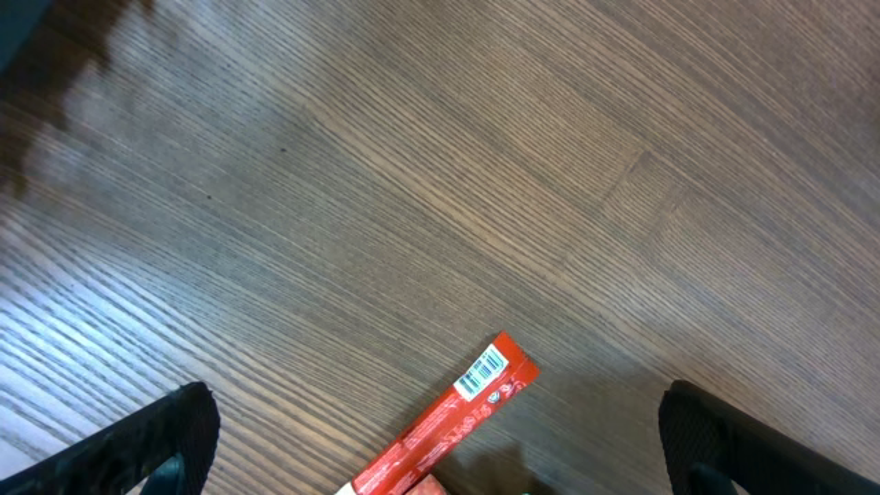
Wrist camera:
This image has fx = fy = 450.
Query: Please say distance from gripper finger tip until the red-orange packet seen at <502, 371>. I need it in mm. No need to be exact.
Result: 169
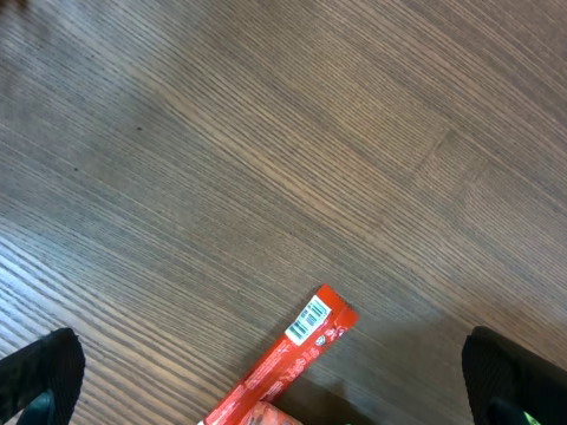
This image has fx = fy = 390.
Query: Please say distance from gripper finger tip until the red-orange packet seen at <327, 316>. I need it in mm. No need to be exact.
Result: 170
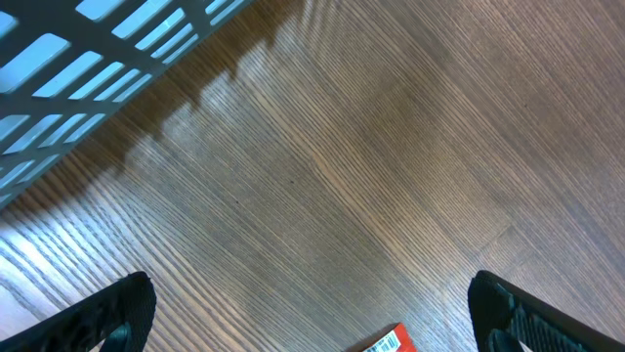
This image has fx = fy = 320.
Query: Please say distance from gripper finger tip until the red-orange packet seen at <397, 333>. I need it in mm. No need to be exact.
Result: 219
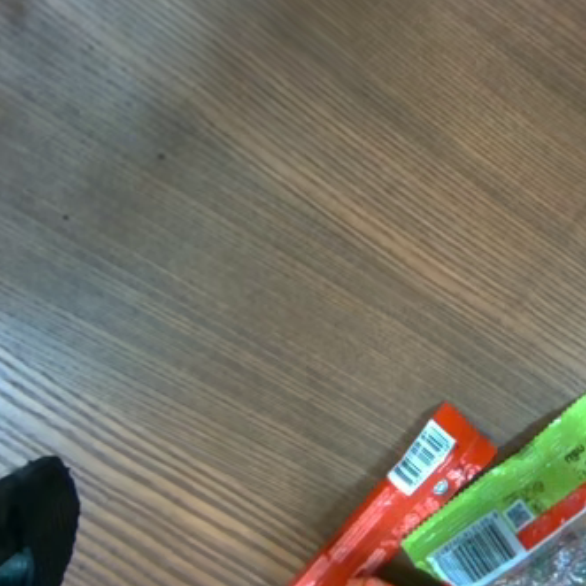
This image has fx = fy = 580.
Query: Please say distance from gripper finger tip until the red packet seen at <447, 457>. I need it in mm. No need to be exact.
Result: 178
